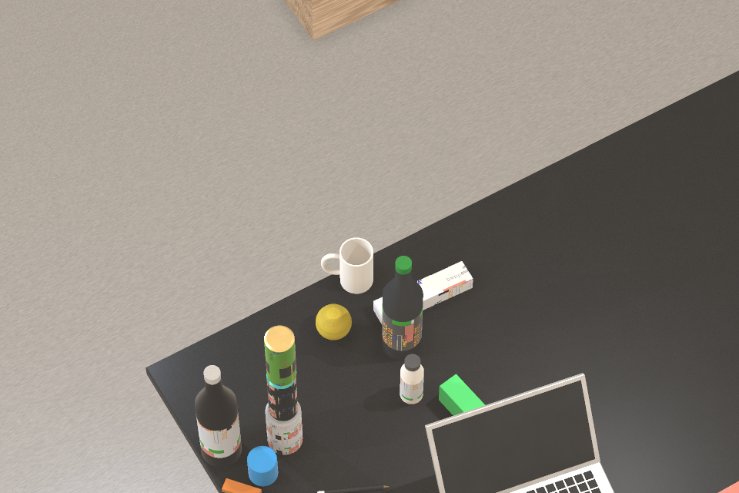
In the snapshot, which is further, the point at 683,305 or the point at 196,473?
the point at 196,473

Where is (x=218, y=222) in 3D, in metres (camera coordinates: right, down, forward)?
(-0.362, -0.058, 5.524)

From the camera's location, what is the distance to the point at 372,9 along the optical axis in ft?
19.137

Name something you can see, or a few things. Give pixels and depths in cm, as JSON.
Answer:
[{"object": "bottle", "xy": [218, 420], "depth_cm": 414.8}]

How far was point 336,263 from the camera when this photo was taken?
17.923 ft

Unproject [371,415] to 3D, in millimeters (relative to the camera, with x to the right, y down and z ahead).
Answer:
(4, 319, 4364)

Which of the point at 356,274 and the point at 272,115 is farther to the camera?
the point at 272,115

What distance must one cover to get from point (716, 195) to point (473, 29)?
135.2 cm

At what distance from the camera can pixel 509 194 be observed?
4.623m

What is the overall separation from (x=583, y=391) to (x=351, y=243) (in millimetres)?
555

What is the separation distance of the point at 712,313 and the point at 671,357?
0.425ft

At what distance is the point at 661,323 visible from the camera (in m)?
4.468

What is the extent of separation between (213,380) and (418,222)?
1540mm

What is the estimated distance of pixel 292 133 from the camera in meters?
5.658

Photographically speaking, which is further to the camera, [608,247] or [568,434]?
[608,247]

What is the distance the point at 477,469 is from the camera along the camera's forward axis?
13.867 ft

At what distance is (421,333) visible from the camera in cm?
439.4

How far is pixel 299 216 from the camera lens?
5.532 metres
